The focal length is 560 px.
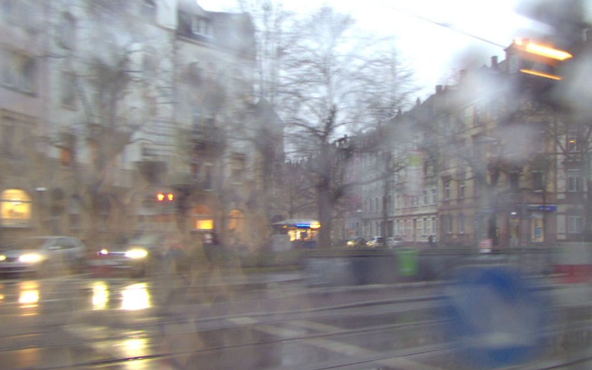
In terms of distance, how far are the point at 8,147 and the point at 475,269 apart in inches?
1229

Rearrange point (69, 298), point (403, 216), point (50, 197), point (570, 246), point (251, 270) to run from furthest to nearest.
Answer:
1. point (50, 197)
2. point (251, 270)
3. point (403, 216)
4. point (69, 298)
5. point (570, 246)

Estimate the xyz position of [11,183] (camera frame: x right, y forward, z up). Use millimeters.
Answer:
(-15547, 30605, 31)

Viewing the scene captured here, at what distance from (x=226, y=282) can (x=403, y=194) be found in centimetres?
908

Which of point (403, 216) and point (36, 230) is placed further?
point (36, 230)

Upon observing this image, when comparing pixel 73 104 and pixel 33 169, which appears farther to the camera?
pixel 73 104

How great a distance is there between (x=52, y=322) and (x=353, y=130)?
22.4 metres

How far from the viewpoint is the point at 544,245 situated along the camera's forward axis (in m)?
3.09

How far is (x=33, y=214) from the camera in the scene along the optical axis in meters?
30.8

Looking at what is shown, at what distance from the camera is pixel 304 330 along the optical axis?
41.8 feet

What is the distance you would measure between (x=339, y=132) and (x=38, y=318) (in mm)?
27461

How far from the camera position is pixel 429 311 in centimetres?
331

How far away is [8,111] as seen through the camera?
97.5 ft

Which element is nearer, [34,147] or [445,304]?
[445,304]

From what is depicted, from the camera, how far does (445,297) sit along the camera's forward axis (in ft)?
10.9

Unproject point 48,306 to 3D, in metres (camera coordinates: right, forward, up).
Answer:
(-4.19, 9.35, -1.99)

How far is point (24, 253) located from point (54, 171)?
562 inches

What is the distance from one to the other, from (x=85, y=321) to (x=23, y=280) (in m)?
11.6

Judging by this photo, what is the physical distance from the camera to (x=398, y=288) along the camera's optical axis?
11.0ft

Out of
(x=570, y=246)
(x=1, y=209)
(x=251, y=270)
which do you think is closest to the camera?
(x=570, y=246)

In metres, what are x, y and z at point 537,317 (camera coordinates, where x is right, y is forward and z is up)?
(1.33, 3.00, -0.70)

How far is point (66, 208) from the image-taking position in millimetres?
33302

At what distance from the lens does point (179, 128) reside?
32.9 feet
